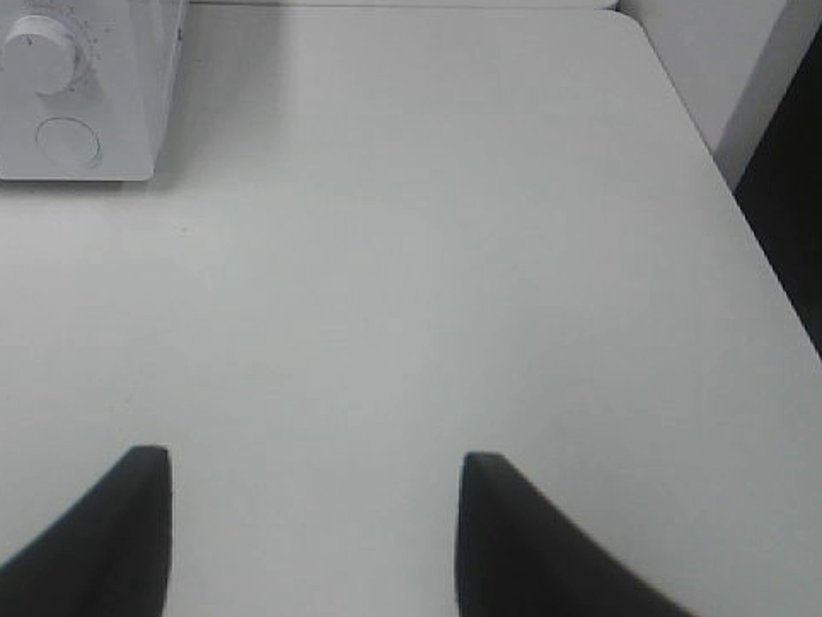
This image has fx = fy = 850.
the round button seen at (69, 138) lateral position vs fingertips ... Left 13.4 cm.
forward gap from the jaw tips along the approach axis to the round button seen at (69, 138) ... 38.3 cm.
